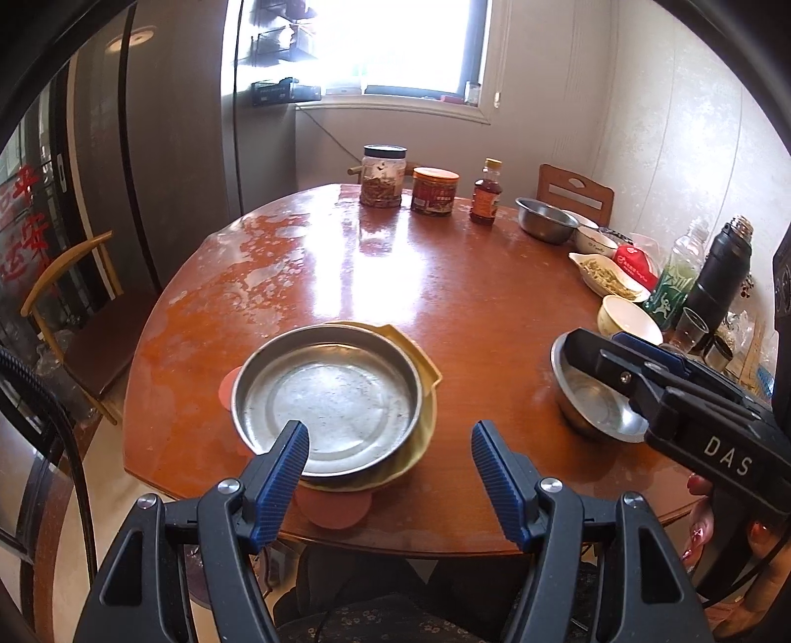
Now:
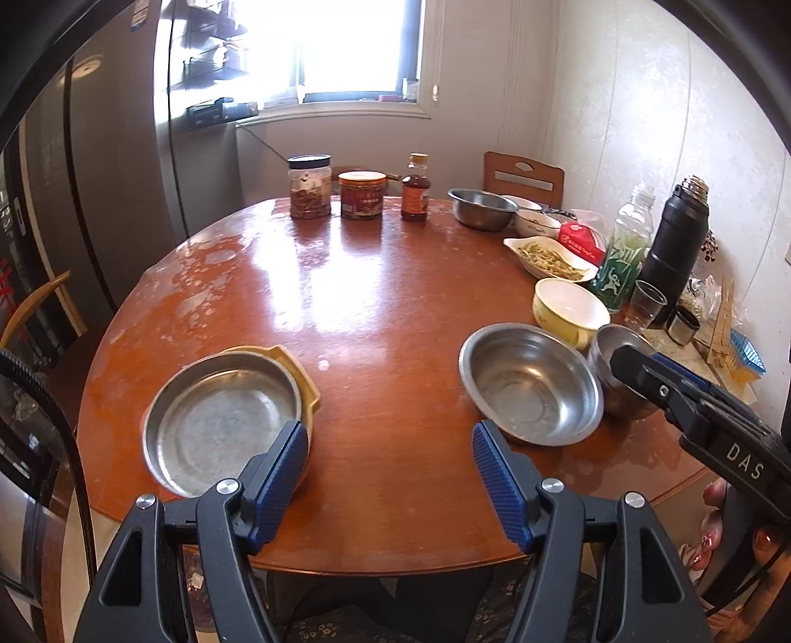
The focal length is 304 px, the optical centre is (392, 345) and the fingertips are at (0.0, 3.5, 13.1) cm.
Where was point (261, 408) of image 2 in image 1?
[366, 385]
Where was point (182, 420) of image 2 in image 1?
[273, 390]
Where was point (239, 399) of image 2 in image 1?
[339, 374]
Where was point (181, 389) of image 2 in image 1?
[273, 357]
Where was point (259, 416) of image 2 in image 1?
[365, 393]
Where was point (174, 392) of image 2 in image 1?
[266, 360]
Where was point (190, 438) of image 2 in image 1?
[283, 409]
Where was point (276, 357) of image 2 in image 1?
[386, 335]
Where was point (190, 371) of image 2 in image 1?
[285, 339]
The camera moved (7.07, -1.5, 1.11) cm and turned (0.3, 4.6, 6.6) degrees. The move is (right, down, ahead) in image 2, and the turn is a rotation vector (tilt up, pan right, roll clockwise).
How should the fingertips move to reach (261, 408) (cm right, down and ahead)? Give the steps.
Match in image 1: (366, 385)
Lens distortion: too large to triangulate
Depth by eye ≈ 22.8 cm
Right of the camera ≈ -10.7 cm
Down from the camera ≈ 5.1 cm
From the fingertips = (right, down, depth) - fingertips = (-10.7, 5.1, 22.8) - (0.0, 3.5, 13.1) = (-10.7, 1.6, 9.7) cm
Between the fingers? no
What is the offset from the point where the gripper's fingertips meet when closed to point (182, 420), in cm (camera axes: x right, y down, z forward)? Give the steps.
Match in image 1: (273, 390)
Lens distortion: too large to triangulate
Depth by eye ≈ 20.6 cm
Right of the camera ≈ -17.8 cm
Down from the camera ≈ 6.4 cm
From the fingertips = (right, down, depth) - fingertips = (-17.8, 6.4, 20.6) - (0.0, 3.5, 13.1) = (-17.8, 2.9, 7.5) cm
Between the fingers? no
